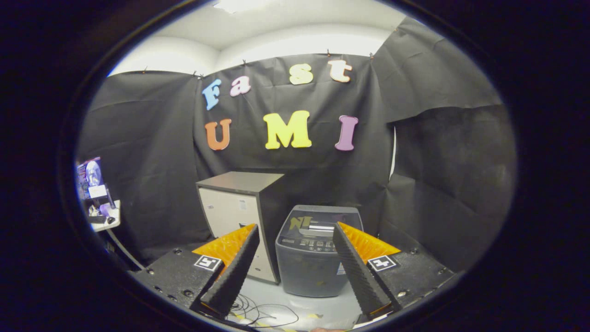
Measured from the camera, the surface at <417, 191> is 24 inches away.
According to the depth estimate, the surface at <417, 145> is 25 inches from the camera.
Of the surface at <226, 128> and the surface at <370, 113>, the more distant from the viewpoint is the surface at <226, 128>.
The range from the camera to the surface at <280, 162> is 44 inches.
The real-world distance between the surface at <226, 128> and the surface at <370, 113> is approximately 46 inches.
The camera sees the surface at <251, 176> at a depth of 30 inches.
